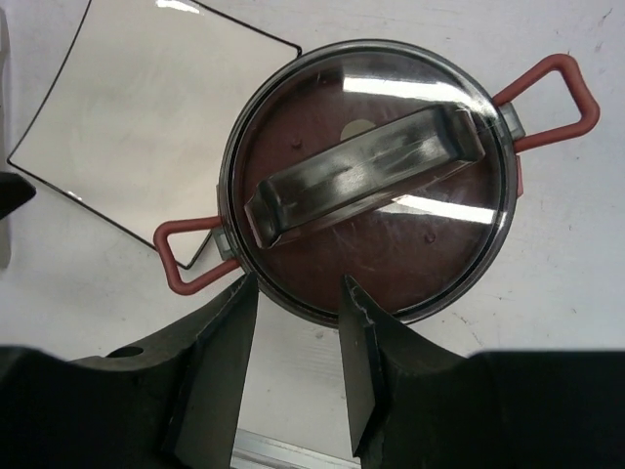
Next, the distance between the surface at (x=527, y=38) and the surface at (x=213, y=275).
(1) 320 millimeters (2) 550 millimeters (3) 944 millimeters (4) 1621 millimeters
(1) 320 millimeters
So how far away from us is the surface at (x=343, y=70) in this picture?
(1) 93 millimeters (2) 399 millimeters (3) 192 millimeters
(3) 192 millimeters
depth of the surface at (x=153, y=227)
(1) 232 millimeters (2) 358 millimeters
(2) 358 millimeters
